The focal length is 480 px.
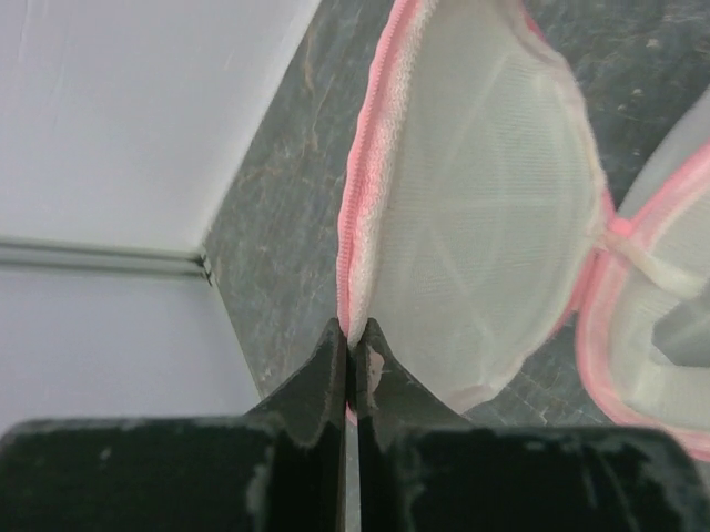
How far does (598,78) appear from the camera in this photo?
280mm

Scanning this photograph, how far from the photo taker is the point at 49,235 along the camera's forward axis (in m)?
0.60

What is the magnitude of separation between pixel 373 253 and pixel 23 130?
0.53 meters

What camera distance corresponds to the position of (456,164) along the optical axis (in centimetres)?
17.5

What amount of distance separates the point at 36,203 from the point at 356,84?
15.82 inches

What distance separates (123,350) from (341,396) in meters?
0.57

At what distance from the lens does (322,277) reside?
1.529 feet

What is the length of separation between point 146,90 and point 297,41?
0.568 ft

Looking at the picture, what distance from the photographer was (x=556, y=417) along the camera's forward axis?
0.937ft

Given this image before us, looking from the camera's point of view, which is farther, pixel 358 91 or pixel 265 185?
pixel 265 185

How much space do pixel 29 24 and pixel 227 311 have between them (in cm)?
35.1

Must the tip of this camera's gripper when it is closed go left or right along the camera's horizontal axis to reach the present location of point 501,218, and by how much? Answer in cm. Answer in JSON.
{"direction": "right", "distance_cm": 6.1}

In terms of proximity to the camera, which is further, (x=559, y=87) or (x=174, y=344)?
(x=174, y=344)

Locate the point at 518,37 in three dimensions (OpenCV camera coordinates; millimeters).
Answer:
(58, -82, 170)

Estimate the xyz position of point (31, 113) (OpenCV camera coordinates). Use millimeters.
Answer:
(-330, -156, 489)

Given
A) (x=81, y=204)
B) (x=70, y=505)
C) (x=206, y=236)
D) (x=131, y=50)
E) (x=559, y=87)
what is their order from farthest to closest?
(x=206, y=236) > (x=81, y=204) > (x=131, y=50) > (x=559, y=87) > (x=70, y=505)

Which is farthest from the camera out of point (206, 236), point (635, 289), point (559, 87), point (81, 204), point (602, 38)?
point (206, 236)

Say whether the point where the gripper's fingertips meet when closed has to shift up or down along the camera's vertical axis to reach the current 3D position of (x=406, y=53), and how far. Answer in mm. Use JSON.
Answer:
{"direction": "up", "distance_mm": 69}

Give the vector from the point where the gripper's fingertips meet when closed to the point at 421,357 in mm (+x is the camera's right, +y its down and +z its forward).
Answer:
(26, 17, 41)

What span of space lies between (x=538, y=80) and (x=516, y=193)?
44 millimetres

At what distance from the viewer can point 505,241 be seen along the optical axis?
20.0cm

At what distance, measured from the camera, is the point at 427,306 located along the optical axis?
0.19 m

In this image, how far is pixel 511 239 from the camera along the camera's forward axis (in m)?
0.20

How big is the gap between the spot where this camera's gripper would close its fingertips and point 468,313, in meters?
0.07

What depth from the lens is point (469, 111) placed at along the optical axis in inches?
6.71

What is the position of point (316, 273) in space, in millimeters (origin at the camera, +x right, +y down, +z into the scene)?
(-38, 7, 473)

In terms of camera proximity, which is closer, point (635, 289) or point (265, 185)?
point (635, 289)
